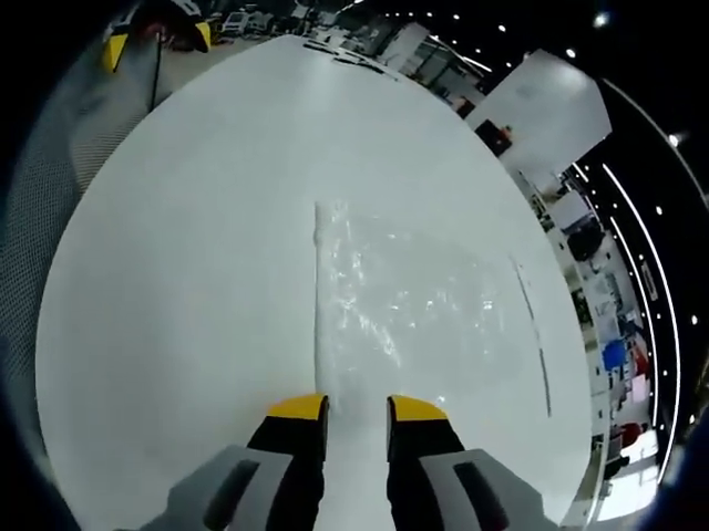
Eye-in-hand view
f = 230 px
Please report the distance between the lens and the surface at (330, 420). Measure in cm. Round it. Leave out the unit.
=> 12
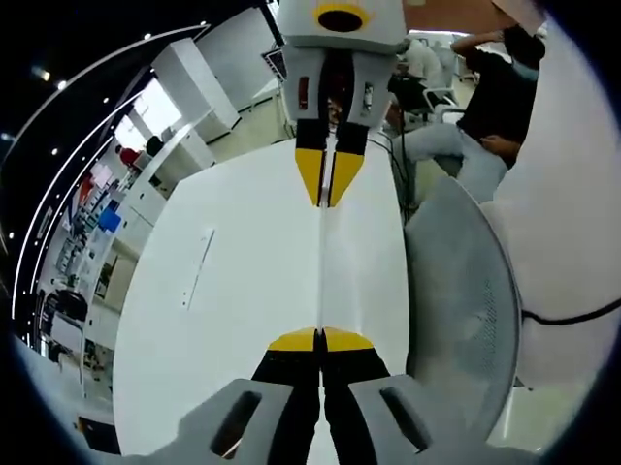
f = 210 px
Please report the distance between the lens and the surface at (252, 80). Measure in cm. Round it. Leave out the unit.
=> 351
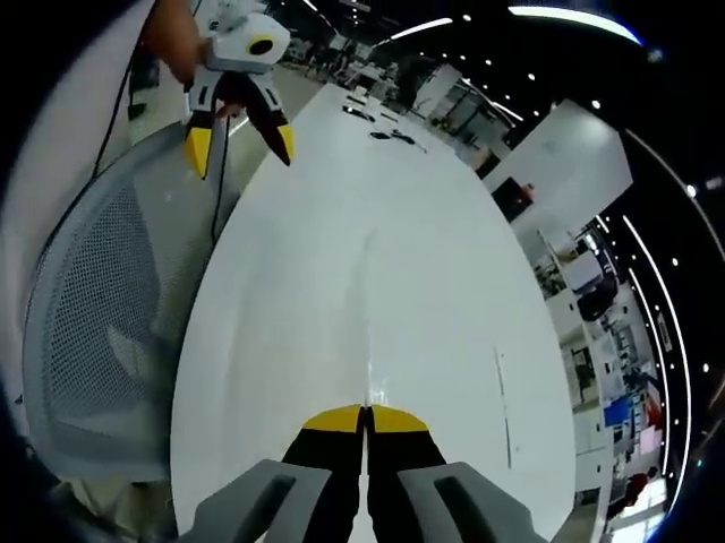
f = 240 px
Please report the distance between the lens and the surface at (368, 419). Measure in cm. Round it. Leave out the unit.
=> 10
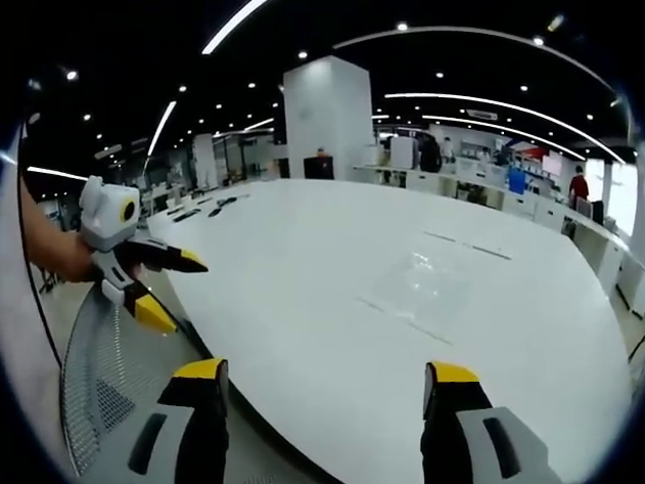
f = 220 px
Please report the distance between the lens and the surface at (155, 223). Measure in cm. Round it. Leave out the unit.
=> 96
